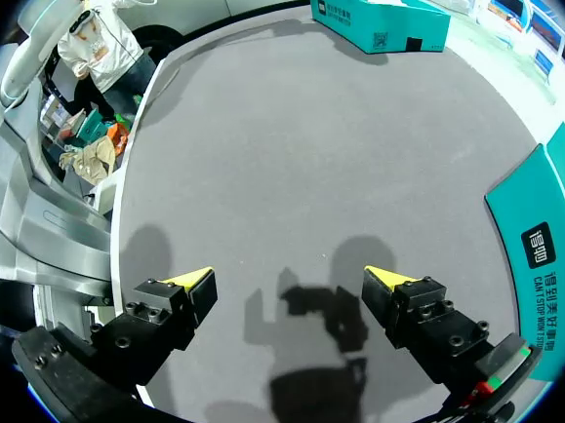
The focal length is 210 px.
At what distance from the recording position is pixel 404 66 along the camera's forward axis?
0.32 metres

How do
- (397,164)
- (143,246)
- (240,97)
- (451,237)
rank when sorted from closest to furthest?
1. (451,237)
2. (397,164)
3. (143,246)
4. (240,97)

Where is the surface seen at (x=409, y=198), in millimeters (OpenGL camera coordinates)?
(161, 15, -229)

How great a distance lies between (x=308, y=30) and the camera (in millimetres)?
449

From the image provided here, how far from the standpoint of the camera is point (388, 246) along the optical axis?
21.6cm

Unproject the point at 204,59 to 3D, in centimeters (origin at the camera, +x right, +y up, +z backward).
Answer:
(-25.6, 47.7, -49.5)

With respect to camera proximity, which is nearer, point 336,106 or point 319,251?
point 319,251

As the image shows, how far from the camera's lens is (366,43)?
0.33 metres

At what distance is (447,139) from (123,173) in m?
0.66

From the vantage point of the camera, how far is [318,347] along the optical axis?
7.57 inches

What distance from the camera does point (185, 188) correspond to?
307mm

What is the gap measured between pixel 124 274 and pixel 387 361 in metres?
0.42

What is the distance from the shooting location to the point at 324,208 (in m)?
0.25

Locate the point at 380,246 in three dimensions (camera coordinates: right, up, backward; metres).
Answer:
(0.112, -0.041, -0.218)

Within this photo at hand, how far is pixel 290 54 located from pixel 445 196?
0.46 m

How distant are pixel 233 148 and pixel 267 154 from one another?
0.203ft

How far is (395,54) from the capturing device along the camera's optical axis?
34.0cm

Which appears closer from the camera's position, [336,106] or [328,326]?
[328,326]

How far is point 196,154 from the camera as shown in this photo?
329 mm

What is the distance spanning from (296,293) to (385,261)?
10.8cm

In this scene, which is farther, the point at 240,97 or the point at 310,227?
the point at 240,97

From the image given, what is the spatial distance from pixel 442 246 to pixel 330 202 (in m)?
0.16

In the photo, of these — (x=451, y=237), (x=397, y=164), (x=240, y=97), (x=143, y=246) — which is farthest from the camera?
(x=240, y=97)
